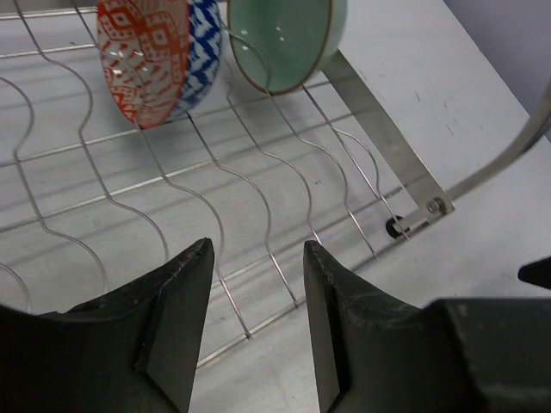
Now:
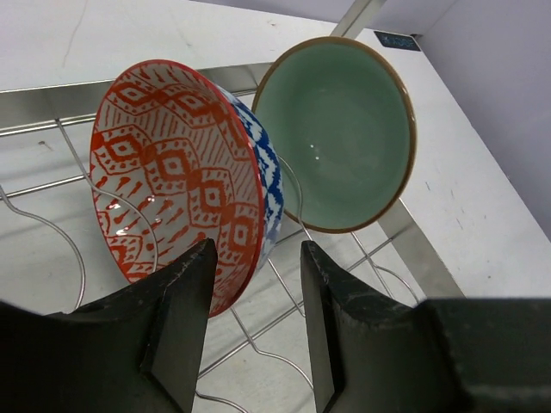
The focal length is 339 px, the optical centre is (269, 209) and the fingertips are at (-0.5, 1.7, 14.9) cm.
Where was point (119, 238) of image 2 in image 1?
[119, 88]
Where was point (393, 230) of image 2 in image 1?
[356, 107]
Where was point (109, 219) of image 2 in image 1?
[113, 74]
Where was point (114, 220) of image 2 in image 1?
[117, 76]
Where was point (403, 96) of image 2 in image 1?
out of view
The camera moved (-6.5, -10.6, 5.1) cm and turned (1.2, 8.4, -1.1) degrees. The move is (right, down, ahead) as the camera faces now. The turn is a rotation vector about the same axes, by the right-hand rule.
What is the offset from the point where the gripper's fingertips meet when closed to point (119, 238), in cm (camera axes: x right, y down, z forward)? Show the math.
Match in image 1: (119, 88)
Lens distortion: small
With the camera's turn undone = (119, 88) rotated by (-1.2, -8.4, 1.1) degrees = (59, 83)
Shift in y = 83 − 238 = -155 px
Pixels from centre = 83 − 209 = -126 px
Depth = (focal length × move down − pixels from centre × move ahead) / shift = (339 × (-10.6) − (-126) × 5.1) / (-155) = (-3593.4 − (-642.6)) / (-155) = -2950.8 / (-155) = 19.0 cm
Right of the camera = (x − centre x) × depth / focal length = (119 − 269) × 19.0 / 339 = -8.4 cm
Down from the camera = (y − centre y) × depth / focal length = (238 − 209) × 19.0 / 339 = 1.6 cm
Offset = (right, down, depth) − fingertips = (-8.4, 1.6, 19.0) − (-0.5, 1.7, 14.9) = (-7.9, -0.1, 4.1) cm
Would closing now pinch that exact spot? no
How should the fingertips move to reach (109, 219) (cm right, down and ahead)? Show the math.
Match in image 1: (113, 74)
Lens distortion: small
With the camera's turn undone = (113, 74) rotated by (-1.2, -8.4, 1.1) degrees = (53, 68)
Shift in y = 68 − 219 = -151 px
Pixels from centre = 68 − 209 = -141 px
Depth = (focal length × move down − pixels from centre × move ahead) / shift = (339 × (-10.6) − (-141) × 5.1) / (-151) = (-3593.4 − (-719.1)) / (-151) = -2874.3 / (-151) = 19.0 cm
Right of the camera = (x − centre x) × depth / focal length = (109 − 269) × 19.0 / 339 = -9.0 cm
Down from the camera = (y − centre y) × depth / focal length = (219 − 209) × 19.0 / 339 = 0.6 cm
Offset = (right, down, depth) − fingertips = (-9.0, 0.6, 19.0) − (-0.5, 1.7, 14.9) = (-8.5, -1.1, 4.1) cm
Would closing now pinch that exact spot? no
